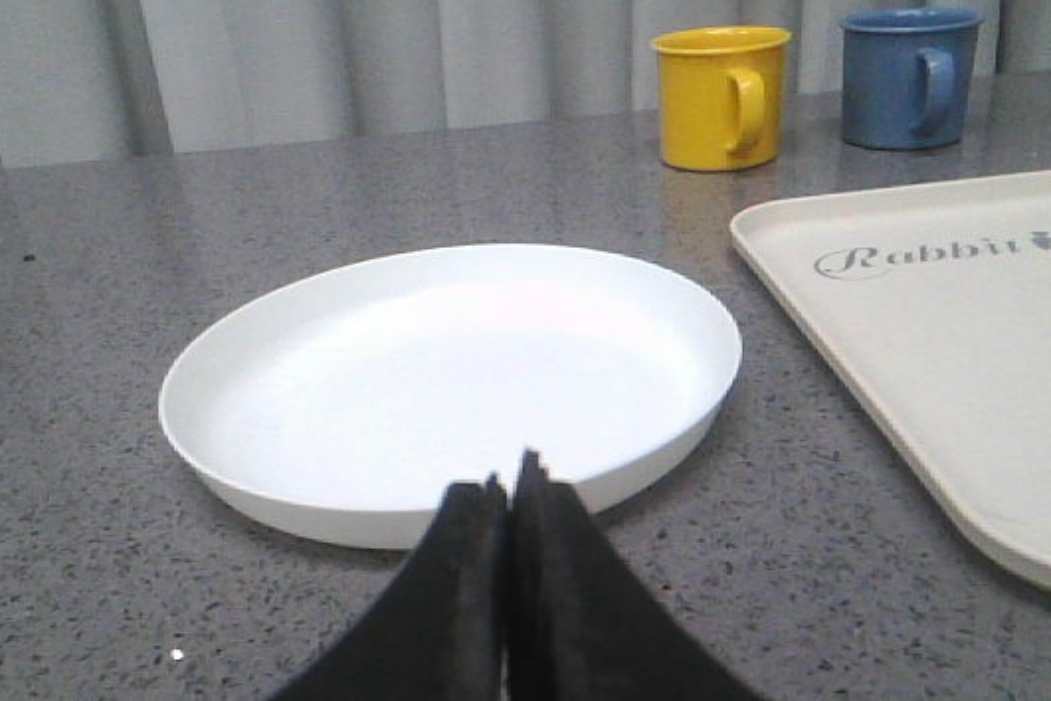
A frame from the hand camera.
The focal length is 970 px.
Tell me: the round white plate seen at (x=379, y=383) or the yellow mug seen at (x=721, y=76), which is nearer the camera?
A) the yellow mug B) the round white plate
B
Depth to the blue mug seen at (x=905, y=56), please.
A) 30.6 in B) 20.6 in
B
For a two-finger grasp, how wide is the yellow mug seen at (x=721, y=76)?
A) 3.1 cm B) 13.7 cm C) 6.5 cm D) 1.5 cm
C
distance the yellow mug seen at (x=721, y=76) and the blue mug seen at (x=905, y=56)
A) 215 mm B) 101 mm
B
